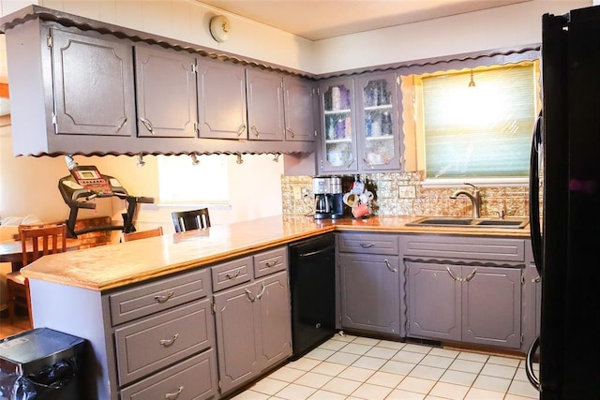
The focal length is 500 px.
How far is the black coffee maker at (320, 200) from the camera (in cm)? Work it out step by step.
Edge pixels: (320, 176), (323, 218)
Physical size ≈ 35.9 cm
Size in the image = √((323 − 320)² + (218 − 176)²) = 42 px
Depth = focal length × physical size / size in the image = 500 × 35.9 / 42 = 427.4 cm
